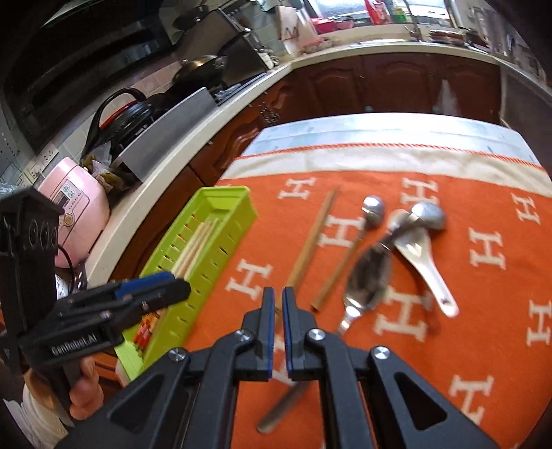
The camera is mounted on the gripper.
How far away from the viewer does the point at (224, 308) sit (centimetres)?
23.1 centimetres

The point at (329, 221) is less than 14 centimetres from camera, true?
no

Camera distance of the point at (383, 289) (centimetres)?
16.3 centimetres

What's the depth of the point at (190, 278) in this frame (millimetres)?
220 millimetres

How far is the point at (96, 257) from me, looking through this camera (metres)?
0.295 metres

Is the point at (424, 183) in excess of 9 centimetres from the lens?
yes

